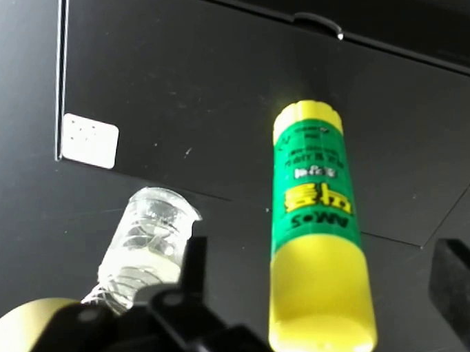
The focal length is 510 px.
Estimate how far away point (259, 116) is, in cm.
22.5
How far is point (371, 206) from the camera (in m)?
0.255
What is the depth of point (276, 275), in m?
0.153
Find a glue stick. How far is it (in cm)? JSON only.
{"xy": [322, 320], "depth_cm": 13.6}
